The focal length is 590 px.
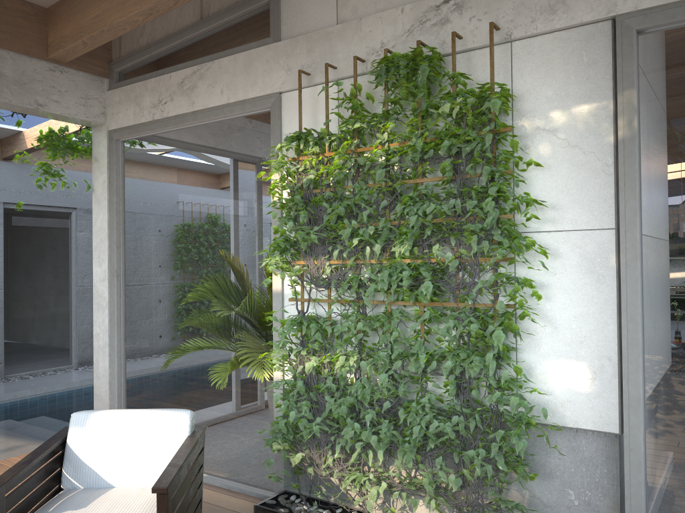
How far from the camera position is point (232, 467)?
4104 millimetres

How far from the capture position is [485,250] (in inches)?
114

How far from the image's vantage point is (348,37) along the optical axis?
351 centimetres

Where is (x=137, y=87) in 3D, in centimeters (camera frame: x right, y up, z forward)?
(-160, 132, 462)

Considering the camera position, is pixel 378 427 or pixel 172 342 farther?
pixel 172 342

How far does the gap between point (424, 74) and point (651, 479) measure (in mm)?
2172

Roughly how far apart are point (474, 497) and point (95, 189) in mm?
3756

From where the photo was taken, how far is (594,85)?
2773mm

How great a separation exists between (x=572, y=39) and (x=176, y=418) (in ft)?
9.09

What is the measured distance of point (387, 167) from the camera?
323 centimetres

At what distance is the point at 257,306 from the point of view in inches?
157

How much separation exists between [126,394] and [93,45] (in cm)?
268

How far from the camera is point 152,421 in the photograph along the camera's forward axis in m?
3.16

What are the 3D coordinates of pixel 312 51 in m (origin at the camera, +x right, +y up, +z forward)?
(-0.19, 1.26, 3.66)

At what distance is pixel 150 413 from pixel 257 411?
3.08ft

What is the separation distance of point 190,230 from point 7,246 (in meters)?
5.45

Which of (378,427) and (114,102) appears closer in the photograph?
(378,427)

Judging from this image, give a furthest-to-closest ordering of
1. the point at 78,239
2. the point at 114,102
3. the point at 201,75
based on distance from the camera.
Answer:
the point at 78,239, the point at 114,102, the point at 201,75

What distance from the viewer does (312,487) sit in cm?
378

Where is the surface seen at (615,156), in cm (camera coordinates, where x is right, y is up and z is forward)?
(125, 46, 272)

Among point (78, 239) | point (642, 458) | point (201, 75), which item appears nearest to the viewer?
point (642, 458)

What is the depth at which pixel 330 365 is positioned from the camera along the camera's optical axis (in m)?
3.43
